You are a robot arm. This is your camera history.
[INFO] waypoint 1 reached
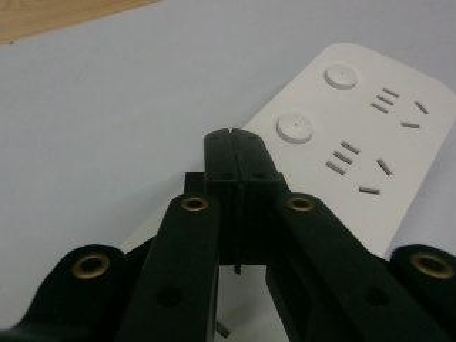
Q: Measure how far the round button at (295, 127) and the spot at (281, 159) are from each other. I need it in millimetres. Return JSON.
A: {"result_mm": 16}
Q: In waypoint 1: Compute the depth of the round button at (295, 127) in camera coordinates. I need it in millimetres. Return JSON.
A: {"result_mm": 129}
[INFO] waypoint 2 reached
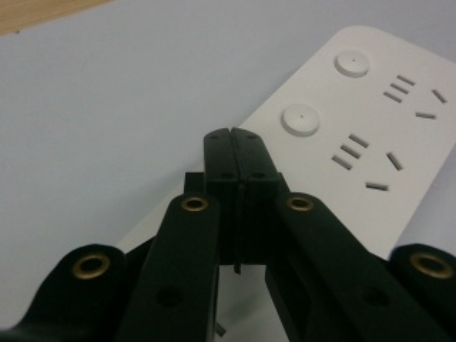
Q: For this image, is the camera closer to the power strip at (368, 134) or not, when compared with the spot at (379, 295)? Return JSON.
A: {"result": false}
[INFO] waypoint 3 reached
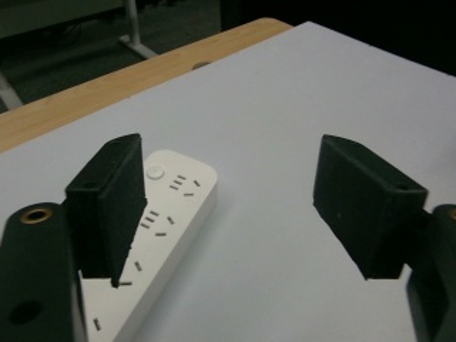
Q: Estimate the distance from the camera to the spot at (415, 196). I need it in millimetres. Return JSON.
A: {"result_mm": 76}
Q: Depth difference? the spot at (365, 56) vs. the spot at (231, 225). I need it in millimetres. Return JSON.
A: {"result_mm": 242}
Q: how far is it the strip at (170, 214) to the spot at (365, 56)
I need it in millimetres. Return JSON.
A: {"result_mm": 442}
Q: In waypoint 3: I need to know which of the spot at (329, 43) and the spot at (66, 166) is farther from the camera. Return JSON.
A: {"result": "spot at (329, 43)"}
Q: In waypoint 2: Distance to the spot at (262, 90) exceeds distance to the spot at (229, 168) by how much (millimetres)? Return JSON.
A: {"result_mm": 88}
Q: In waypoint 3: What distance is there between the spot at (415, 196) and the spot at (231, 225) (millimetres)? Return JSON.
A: {"result_mm": 204}
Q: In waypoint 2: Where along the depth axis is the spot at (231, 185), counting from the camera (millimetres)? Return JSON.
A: {"result_mm": 82}
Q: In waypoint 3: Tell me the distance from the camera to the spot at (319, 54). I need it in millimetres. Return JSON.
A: {"result_mm": 506}
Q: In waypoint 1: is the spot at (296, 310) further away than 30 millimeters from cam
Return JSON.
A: {"result": true}
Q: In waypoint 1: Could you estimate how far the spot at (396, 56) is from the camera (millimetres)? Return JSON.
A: {"result_mm": 217}
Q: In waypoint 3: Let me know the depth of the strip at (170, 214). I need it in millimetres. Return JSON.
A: {"result_mm": 236}
